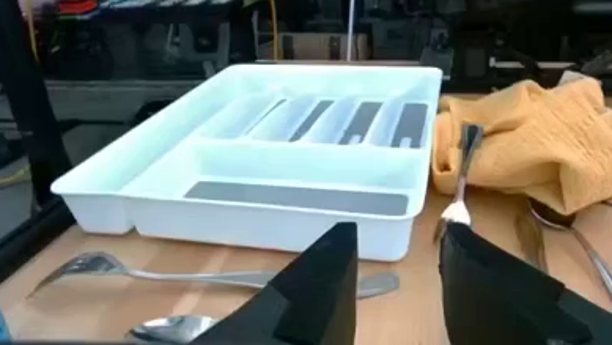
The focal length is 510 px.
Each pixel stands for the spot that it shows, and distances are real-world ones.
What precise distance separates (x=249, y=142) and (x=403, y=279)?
210mm

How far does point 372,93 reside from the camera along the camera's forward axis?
703 mm

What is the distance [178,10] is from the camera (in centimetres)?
205.7

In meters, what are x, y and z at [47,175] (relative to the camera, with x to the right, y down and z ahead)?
(-1.110, 0.012, 2.274)

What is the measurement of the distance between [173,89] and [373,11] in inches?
109.24

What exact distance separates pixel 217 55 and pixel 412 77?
8.318 ft

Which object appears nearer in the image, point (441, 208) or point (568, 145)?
point (568, 145)

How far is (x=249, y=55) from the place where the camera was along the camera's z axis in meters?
2.52

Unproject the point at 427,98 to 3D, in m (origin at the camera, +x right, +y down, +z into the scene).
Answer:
(0.165, -0.101, 0.681)

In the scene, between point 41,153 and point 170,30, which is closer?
point 41,153

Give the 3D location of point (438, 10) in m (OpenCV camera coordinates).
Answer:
(0.148, -0.181, 0.556)

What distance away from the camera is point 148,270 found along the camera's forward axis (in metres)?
0.40

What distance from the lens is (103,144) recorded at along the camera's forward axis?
2.97 m

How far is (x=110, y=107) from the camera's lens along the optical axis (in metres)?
3.54

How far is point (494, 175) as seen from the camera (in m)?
0.42

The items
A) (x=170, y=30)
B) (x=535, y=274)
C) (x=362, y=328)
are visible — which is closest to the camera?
(x=535, y=274)

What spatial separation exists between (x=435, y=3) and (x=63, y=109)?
11.587ft

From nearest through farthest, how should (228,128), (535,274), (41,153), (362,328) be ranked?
1. (535,274)
2. (362,328)
3. (228,128)
4. (41,153)

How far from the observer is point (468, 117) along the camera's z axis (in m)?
0.54

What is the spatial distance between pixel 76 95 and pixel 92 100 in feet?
0.77

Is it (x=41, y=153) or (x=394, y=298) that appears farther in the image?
(x=41, y=153)

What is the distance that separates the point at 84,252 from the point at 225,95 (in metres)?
0.34

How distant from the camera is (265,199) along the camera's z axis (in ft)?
1.56
